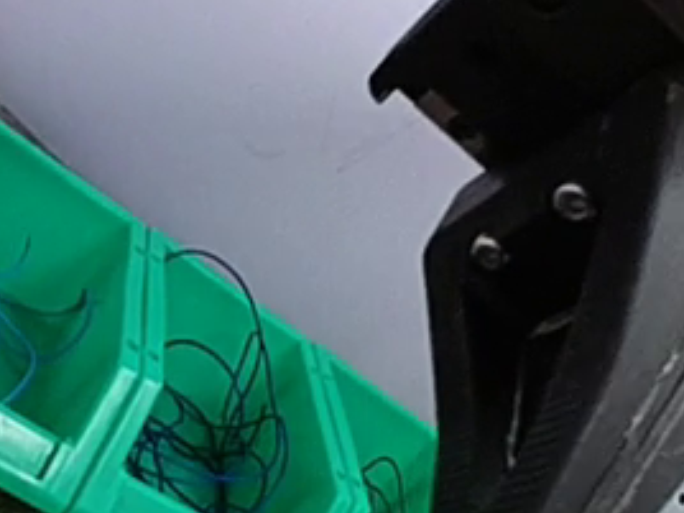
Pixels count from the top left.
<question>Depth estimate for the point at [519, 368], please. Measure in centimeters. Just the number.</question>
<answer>14.2</answer>
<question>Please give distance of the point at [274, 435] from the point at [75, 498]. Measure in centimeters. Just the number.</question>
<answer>15.2</answer>
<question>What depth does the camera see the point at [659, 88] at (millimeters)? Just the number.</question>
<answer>118</answer>
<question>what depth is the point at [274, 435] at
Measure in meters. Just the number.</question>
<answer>0.458</answer>
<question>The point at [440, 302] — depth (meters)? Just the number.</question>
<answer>0.150</answer>
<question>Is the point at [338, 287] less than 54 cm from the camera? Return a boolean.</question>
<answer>false</answer>
